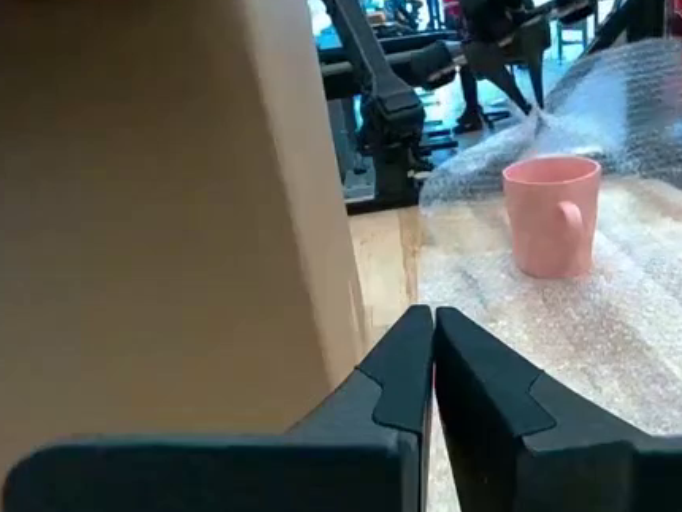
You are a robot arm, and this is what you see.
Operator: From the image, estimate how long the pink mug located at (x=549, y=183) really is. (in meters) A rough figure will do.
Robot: 0.11 m
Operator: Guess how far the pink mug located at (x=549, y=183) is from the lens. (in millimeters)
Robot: 428 mm
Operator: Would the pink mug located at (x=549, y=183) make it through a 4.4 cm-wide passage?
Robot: No
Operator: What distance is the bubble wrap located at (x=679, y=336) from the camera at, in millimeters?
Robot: 350 mm
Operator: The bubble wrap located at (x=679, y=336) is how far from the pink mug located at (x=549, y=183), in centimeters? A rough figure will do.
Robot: 15 cm
